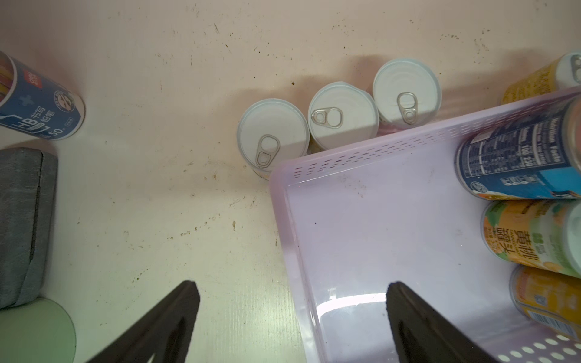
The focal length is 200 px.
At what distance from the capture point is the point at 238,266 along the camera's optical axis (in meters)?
0.247

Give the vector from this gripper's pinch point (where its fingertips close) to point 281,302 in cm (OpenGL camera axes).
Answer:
(-1.2, -8.9, -14.8)

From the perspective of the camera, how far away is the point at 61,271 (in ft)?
0.791

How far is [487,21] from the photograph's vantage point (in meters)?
0.302

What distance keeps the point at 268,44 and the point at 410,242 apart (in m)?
0.315

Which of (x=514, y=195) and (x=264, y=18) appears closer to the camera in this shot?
(x=514, y=195)

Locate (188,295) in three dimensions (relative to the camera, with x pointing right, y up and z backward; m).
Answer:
(-0.046, -0.049, -0.090)

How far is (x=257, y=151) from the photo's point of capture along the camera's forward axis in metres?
0.208

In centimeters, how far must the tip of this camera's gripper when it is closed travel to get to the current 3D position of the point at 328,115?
16.9

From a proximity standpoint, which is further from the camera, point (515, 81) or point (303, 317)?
point (515, 81)

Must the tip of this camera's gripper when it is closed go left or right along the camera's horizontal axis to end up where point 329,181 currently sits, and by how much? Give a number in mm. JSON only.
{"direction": "right", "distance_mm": 50}

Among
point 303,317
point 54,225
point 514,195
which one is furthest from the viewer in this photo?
point 54,225

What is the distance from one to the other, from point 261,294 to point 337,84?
0.790 ft

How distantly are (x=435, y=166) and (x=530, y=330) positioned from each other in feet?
0.675

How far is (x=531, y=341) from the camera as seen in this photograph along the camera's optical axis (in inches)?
8.99

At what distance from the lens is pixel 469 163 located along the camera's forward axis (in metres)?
0.246

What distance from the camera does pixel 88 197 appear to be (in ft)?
0.830

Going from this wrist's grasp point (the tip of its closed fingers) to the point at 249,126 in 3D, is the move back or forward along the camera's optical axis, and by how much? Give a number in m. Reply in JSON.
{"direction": "forward", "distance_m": 0.115}

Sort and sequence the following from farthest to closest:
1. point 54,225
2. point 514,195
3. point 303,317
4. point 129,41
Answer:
point 129,41
point 54,225
point 514,195
point 303,317

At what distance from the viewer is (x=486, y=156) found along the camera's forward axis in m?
0.226

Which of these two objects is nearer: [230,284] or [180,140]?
[230,284]

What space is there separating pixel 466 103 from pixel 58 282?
0.564 m

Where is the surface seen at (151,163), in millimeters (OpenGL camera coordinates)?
(-180, 18, -261)

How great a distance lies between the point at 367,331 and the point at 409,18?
40.5cm

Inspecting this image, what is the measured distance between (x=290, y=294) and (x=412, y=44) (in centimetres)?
36.2

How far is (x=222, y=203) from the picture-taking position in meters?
0.256

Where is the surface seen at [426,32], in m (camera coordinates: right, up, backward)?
(0.198, 0.200, -0.297)
